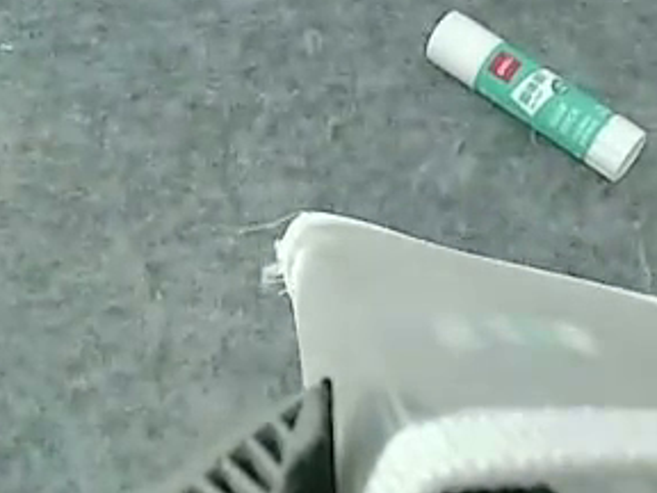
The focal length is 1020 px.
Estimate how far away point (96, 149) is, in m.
0.334
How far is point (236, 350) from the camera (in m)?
0.302
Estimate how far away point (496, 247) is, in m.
0.311
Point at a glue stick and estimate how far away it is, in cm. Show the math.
Position in the image: (532, 97)
Edges: (435, 28), (634, 161)
Size in pixels = sqrt((634 - 435)^2 + (161 - 28)^2) = 239 px
Real size: about 8.0 cm
Depth = focal length * real size / size in pixels = 1020 * 8.0 / 239 = 34.1 cm
